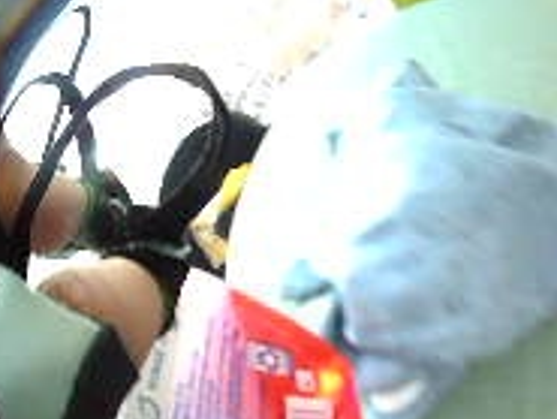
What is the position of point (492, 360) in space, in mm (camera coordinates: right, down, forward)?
(136, 96, 95)

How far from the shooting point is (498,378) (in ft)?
0.28

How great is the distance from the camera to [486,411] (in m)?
0.08

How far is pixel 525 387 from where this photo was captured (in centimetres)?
6.7

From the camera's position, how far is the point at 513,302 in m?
0.08

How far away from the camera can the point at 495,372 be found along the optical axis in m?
0.09

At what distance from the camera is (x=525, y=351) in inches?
3.10

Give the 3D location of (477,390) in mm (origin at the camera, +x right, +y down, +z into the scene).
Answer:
(128, 120, 94)

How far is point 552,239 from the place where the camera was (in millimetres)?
73

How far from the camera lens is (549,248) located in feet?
0.24

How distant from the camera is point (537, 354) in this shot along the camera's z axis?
0.232 ft

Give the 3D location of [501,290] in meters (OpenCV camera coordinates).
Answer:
(0.113, 0.038, 0.085)
